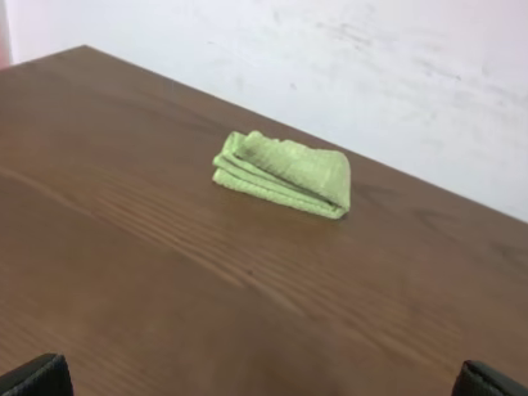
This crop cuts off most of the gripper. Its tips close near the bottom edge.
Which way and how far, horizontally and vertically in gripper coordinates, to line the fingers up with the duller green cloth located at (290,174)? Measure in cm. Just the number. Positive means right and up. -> [3.8, -8.2]
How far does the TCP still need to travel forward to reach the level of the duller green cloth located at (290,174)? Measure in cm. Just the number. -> 39.8
